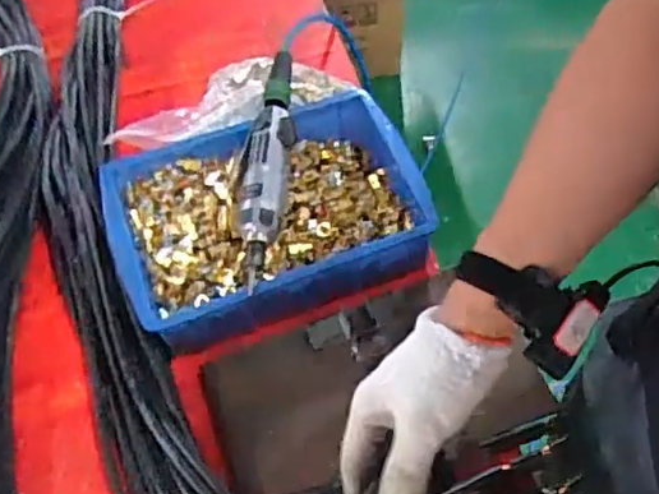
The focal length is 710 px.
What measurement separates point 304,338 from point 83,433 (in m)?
0.220

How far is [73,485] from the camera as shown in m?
0.660

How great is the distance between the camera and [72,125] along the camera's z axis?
2.851 feet

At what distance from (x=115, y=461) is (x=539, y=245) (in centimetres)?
42.5

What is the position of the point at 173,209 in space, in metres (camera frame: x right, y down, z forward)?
(-0.150, -0.036, 0.735)

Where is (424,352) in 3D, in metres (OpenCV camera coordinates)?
(0.063, 0.069, 0.453)

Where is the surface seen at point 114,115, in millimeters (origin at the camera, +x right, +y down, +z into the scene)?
(-248, -154, 895)

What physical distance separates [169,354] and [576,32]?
2.258 m

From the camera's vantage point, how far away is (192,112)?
788mm

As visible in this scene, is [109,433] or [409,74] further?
[409,74]

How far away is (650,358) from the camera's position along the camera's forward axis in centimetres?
51.5

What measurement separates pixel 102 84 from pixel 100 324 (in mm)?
334

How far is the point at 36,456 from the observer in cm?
68.9

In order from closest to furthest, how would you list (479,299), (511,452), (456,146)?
(479,299)
(511,452)
(456,146)

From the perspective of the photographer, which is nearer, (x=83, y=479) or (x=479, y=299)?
(x=479, y=299)

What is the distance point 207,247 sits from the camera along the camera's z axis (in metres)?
0.710

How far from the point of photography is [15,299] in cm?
79.8

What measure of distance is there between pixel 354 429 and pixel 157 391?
261 mm

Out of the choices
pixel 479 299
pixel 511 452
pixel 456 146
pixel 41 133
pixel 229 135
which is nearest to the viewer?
pixel 479 299

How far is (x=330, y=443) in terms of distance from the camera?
65.2cm

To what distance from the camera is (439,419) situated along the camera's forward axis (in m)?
0.435

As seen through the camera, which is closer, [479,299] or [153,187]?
[479,299]

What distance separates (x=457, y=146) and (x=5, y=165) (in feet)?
4.250
